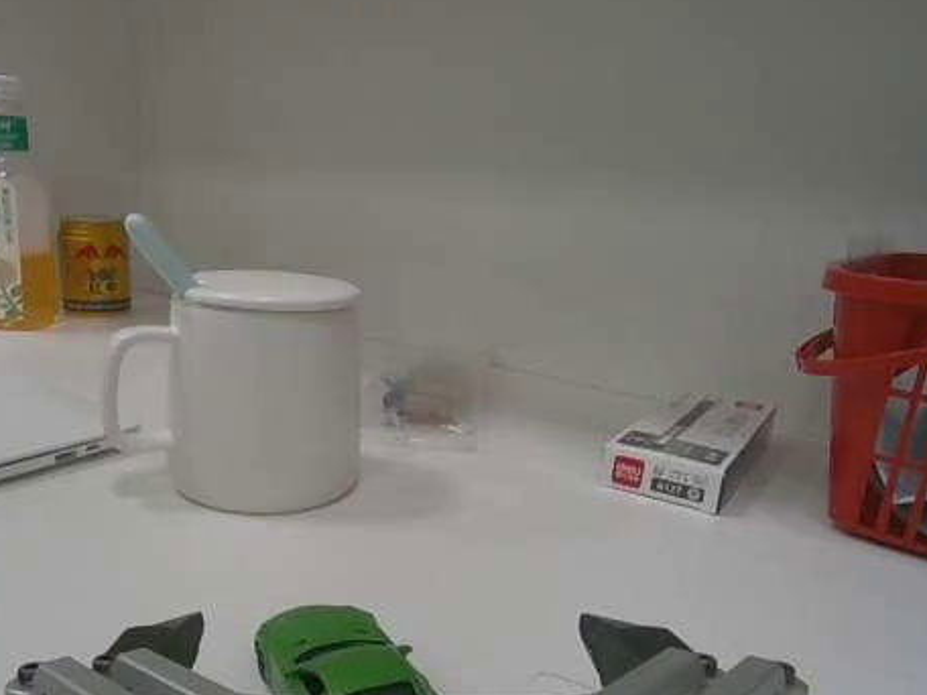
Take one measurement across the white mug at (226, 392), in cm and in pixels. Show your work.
Physical size ≈ 11.2 cm
Endpoints: (102, 392), (358, 392)
Apparent size = 358 - 102 = 256 px
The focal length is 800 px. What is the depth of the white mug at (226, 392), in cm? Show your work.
Depth = focal length × physical size / apparent size = 800 × 11.2 / 256 = 35.0 cm
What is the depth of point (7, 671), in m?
0.241
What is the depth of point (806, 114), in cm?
46.4
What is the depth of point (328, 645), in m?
0.220
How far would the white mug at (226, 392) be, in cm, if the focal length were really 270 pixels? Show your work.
Depth = focal length × physical size / apparent size = 270 × 11.2 / 256 = 11.8 cm
